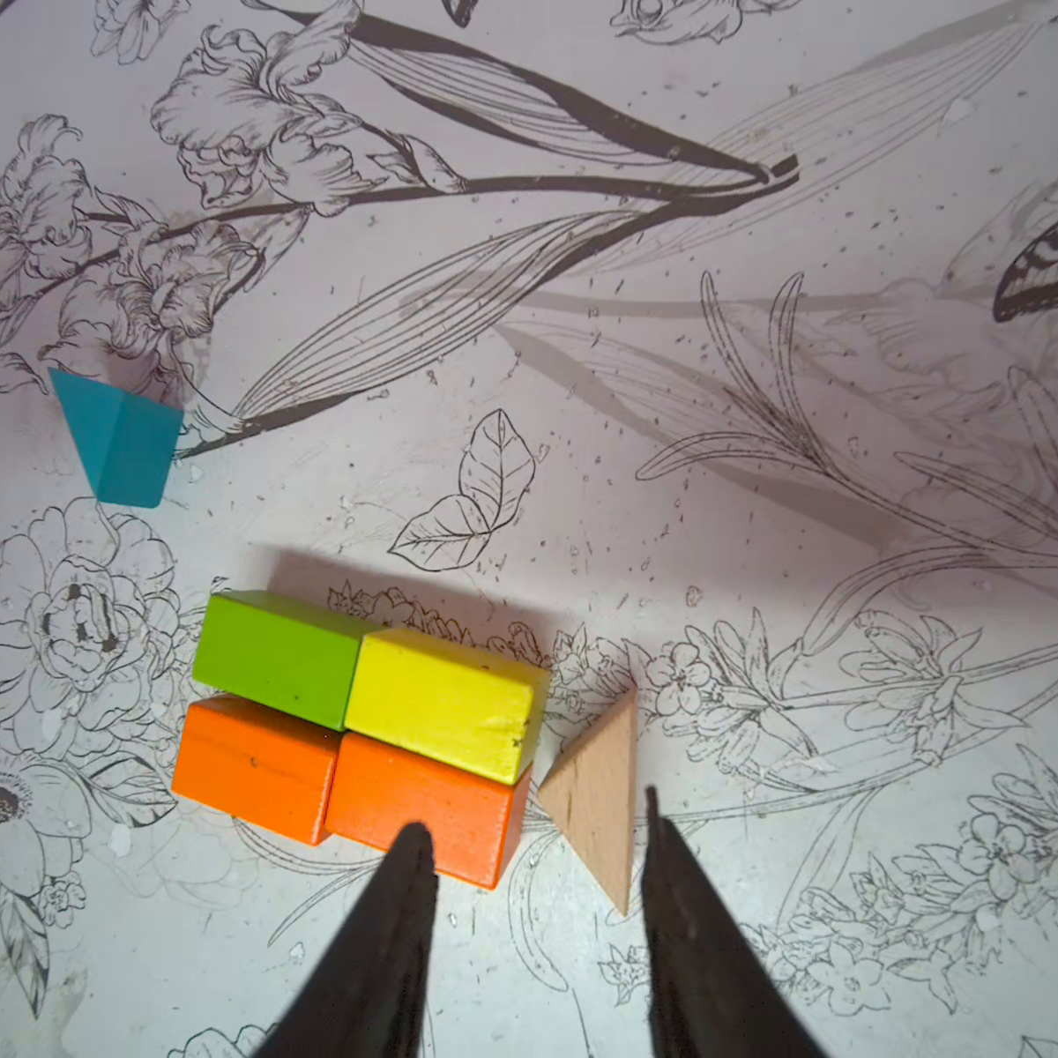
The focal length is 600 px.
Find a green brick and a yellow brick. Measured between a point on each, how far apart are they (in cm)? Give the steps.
Green brick: at (276, 648), depth ≈ 20.3 cm
Yellow brick: at (446, 699), depth ≈ 18.9 cm
Gap across the image ≈ 6.1 cm
Depth gap = 20.3 − 18.9 = 1.4 cm
Distance = √(gap across the image² + depth gap²) = √(6.1² + 1.4²) = 6.3 cm
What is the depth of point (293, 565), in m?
0.239
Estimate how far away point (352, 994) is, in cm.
6.3
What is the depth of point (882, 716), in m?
0.188
